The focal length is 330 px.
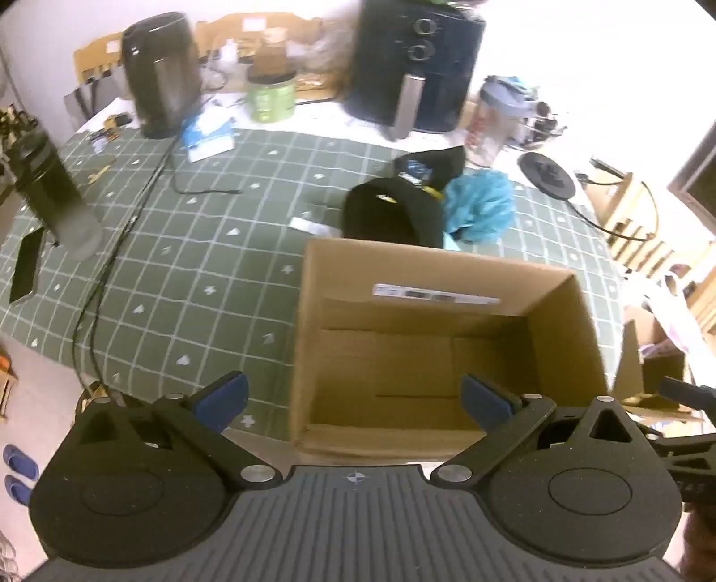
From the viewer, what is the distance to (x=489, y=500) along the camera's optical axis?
0.050 metres

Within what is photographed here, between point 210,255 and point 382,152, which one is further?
point 382,152

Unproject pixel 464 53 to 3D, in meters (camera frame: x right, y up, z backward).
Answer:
(0.186, 0.418, -0.428)

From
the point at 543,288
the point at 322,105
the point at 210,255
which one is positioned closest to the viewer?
the point at 543,288

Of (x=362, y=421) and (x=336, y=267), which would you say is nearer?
(x=336, y=267)

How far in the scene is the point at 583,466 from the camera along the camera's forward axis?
5.3cm

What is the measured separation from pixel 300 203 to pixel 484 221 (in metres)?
0.243

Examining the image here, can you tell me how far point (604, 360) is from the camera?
14.87 inches

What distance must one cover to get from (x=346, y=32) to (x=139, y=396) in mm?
678

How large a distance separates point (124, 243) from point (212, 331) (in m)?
0.195

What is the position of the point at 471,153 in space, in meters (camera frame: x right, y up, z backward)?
(0.206, 0.257, -0.524)

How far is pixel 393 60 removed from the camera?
44.1 centimetres

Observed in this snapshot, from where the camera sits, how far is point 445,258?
261 mm

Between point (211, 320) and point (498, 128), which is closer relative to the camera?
point (211, 320)

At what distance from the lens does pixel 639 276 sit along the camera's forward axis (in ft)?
1.536

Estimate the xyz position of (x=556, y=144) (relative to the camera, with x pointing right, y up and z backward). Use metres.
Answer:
(0.452, 0.346, -0.587)

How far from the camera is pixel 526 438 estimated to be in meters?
0.069

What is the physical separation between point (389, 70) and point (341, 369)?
47.0cm

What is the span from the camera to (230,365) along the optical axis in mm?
318

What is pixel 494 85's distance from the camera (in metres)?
0.432

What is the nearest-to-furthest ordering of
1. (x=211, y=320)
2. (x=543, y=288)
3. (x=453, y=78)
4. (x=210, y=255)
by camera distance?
(x=543, y=288), (x=211, y=320), (x=210, y=255), (x=453, y=78)

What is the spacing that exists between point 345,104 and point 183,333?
0.481 m

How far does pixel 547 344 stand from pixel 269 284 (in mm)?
318
